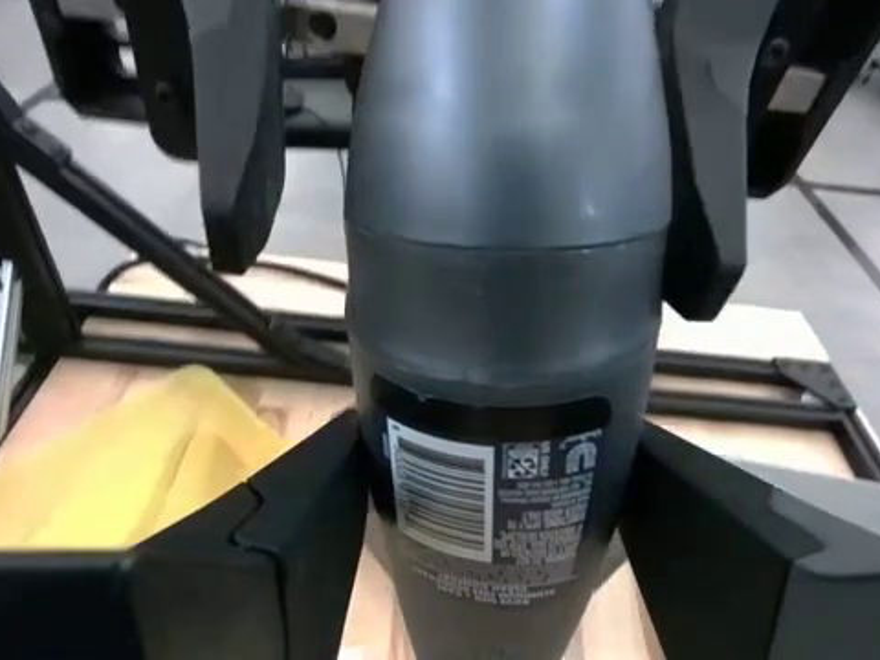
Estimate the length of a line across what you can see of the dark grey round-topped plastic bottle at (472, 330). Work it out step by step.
Physical size: about 4.0 cm
Endpoints: (351, 330), (657, 330)
Size in pixels = 657 - 351 = 306 px
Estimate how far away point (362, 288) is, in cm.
7.7
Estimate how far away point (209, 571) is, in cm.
4.7
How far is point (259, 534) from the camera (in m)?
0.063
